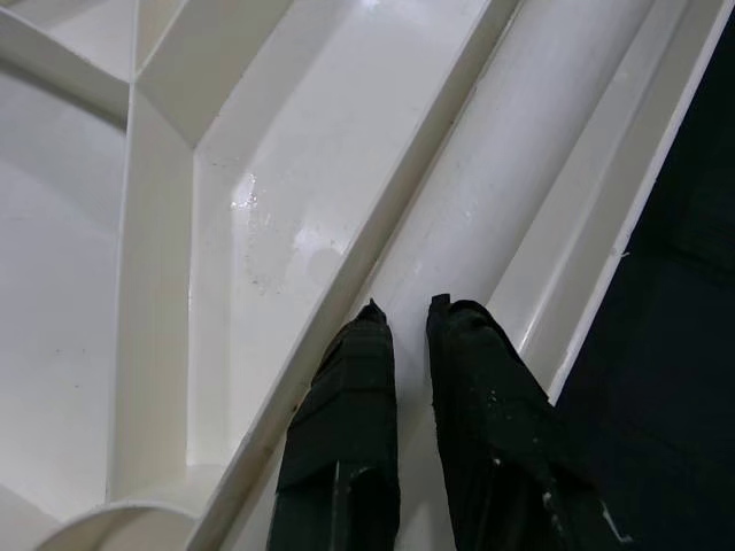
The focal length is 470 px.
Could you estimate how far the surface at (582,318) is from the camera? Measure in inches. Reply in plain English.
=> Approximately 4.7in.
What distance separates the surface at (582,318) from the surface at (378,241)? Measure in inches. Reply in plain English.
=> Best guess: 2.2in.
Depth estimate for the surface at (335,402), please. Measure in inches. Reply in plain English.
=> It's about 2.7in away.
